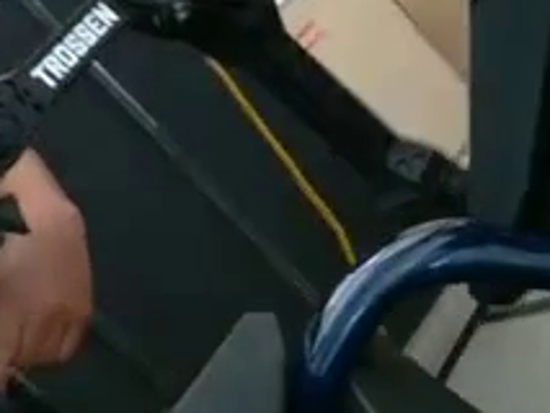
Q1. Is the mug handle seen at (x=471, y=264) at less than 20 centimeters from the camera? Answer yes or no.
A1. Yes.

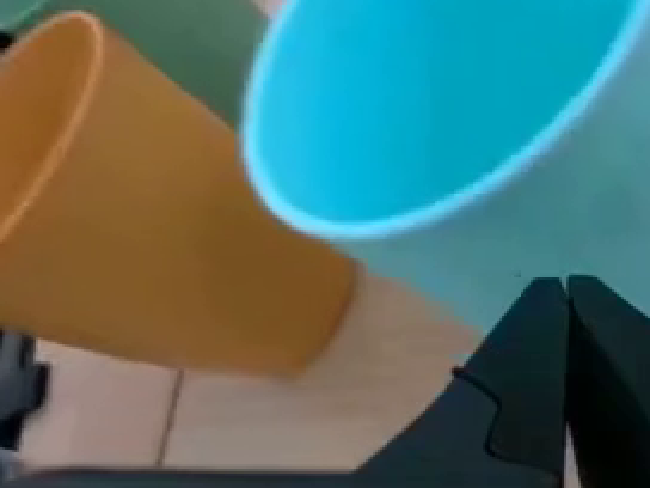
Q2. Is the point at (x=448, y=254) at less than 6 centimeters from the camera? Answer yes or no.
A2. No.

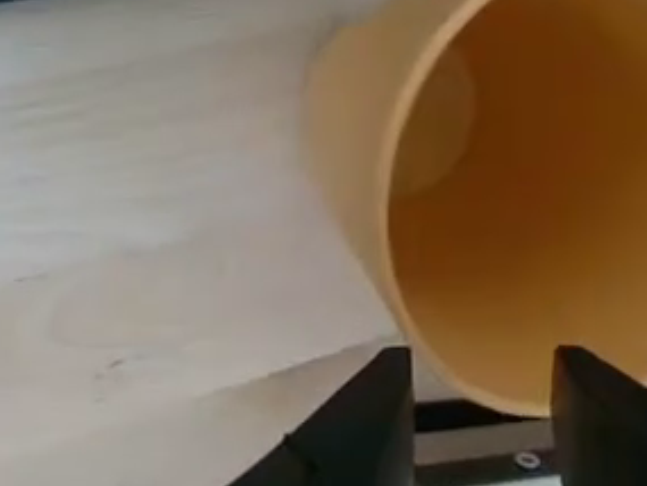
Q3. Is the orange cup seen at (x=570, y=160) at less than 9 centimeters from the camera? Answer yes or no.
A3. No.

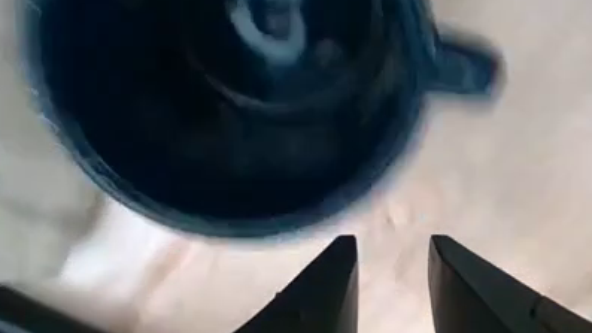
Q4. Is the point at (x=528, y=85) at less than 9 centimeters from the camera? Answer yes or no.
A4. No.

